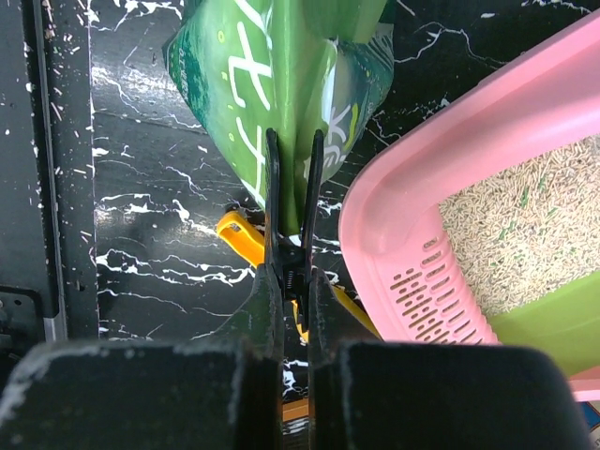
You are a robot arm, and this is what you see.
**Tell me the distance between the camera and the spot at pixel (375,319). Report lengths in cm.**
about 28.0 cm

**What's the distance to the spot at pixel (151,335) from the camera position (cm)?**
about 38.5 cm

**What depth does the camera see the spot at pixel (84,96) at (cm)?**
about 29.8 cm

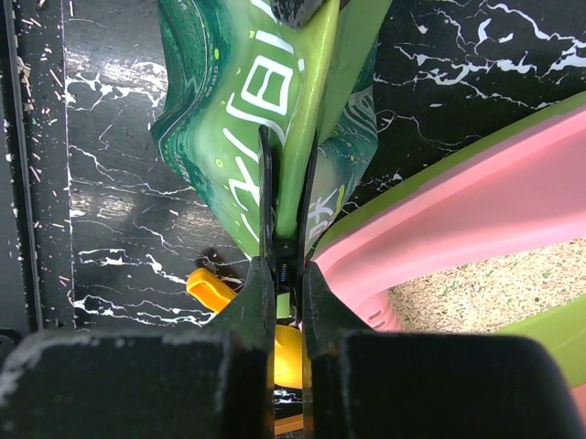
**Tell me the distance between the camera and the spot at pixel (561,329). Report lengths in cm.**
about 38.4 cm

**What's the distance to the spot at pixel (73,53) from the camera position (cm)?**
about 26.2 cm

**What depth does the camera see the spot at pixel (546,309) at (cm)?**
about 40.2 cm

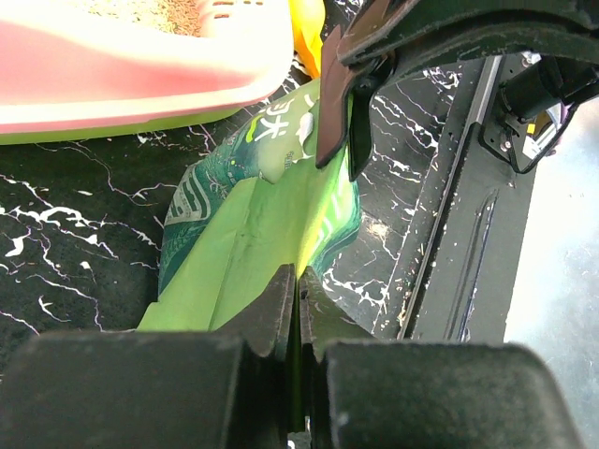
**Tell me the distance between the camera and the spot at pixel (19,18). Report lengths in cm.**
about 17.7 cm

**What's the distance to the spot at pixel (124,169) from the camera position (cm)?**
about 31.3 cm

**What depth does the camera see the spot at pixel (445,44) at (cm)?**
about 13.1 cm

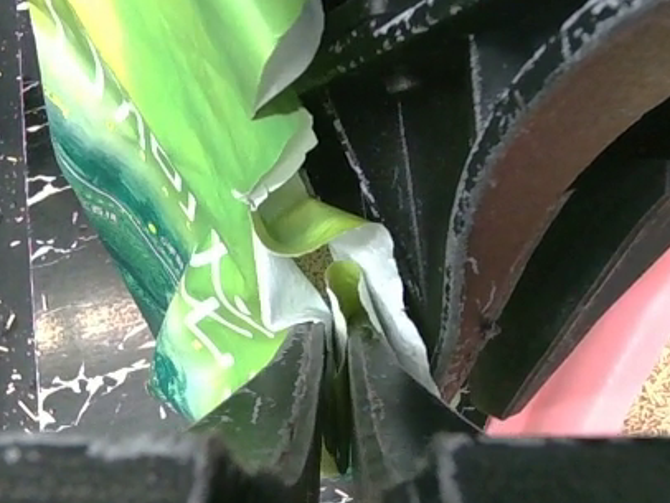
**Tell me the distance between the camera and the spot at pixel (611,211). Report lengths in cm.**
about 11.3 cm

**What's the distance to the spot at pixel (289,178) from the camera position (cm)?**
about 12.4 cm

**What depth does the camera see the spot at pixel (552,175) at (cm)?**
about 8.7 cm

